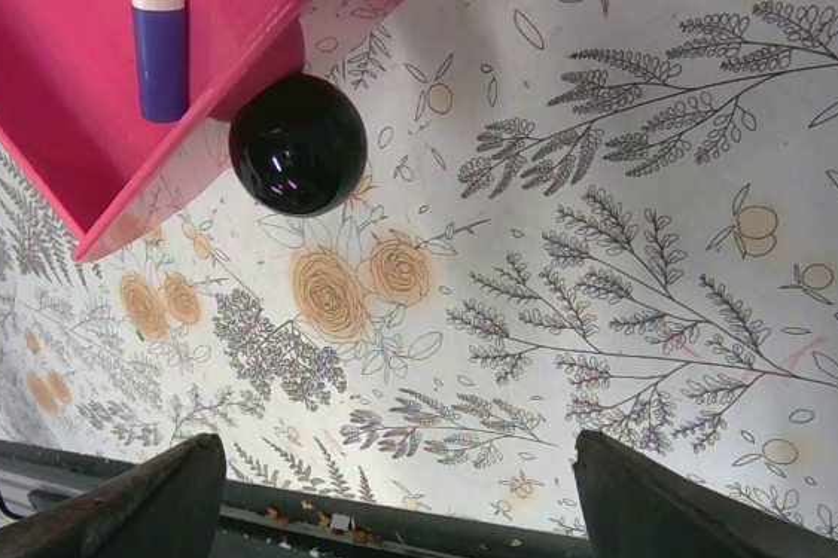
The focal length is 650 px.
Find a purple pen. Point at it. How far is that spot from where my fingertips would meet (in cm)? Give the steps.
Where the fingertips would meet: at (398, 443), depth ~ 14.9 cm
Purple pen: at (161, 30), depth ~ 15.8 cm
Forward = object depth - fingertip depth = 15.8 - 14.9 = 0.9 cm
Right of the fingertips ~ -5.9 cm
Down from the fingertips ~ -10.1 cm
Straight-line distance = sqrt(forward**2 + right**2 + down**2) = sqrt(0.9**2 + (-5.9)**2 + (-10.1)**2) = 11.7 cm
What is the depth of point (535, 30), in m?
0.175
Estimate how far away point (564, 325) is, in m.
0.211
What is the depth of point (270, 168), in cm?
13.8
